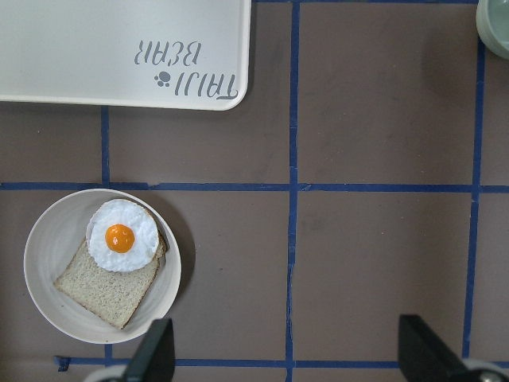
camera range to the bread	474mm.
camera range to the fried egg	454mm.
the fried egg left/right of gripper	Left.
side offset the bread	197mm left.
